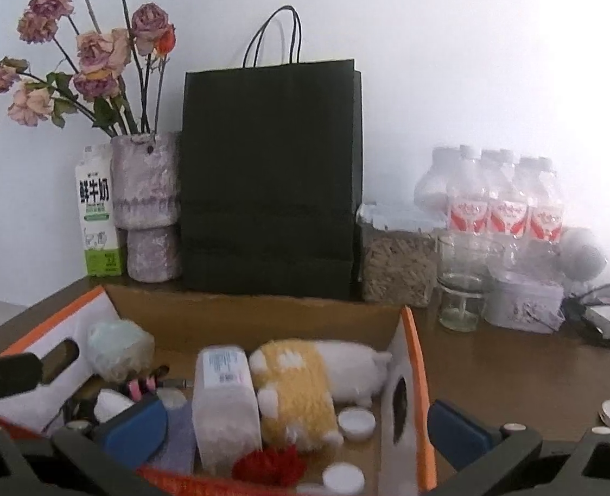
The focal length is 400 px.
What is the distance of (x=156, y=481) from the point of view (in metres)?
0.171

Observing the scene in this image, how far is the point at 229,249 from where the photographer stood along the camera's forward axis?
0.570m

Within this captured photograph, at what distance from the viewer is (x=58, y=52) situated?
2.205 ft

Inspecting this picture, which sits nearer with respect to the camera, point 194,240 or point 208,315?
point 208,315

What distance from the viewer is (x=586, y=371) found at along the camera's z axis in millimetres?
367

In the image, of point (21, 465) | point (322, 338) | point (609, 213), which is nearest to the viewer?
point (21, 465)

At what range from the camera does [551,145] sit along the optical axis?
52.7 centimetres

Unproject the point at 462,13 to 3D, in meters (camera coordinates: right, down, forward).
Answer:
(0.236, -0.366, 0.509)

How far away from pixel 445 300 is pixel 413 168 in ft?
0.710

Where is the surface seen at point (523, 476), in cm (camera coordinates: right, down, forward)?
(4.9, 4.8, 6.8)

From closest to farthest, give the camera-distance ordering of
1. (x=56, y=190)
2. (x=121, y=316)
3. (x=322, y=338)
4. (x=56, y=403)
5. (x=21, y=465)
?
(x=21, y=465) < (x=56, y=403) < (x=322, y=338) < (x=121, y=316) < (x=56, y=190)

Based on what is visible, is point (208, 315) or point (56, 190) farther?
point (56, 190)

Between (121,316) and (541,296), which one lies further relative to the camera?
(541,296)

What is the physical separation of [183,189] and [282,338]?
29.3 centimetres

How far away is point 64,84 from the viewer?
0.549 meters

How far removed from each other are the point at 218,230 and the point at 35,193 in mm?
553

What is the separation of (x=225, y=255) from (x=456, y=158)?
0.367 metres

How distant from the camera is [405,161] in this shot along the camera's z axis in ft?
1.957

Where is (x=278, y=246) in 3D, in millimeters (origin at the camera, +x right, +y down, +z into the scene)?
(-37, -2, 551)

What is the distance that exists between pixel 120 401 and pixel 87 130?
63.5 centimetres

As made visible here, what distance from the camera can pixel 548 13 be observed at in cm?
46.9

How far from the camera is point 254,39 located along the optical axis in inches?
22.94

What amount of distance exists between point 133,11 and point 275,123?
1.358ft
